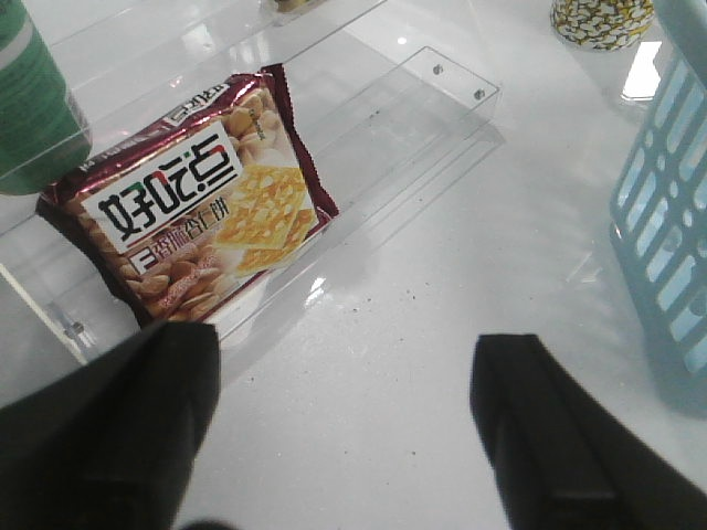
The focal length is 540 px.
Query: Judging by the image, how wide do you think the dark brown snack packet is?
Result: 13.7 centimeters
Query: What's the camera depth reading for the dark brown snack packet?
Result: 29.8 centimeters
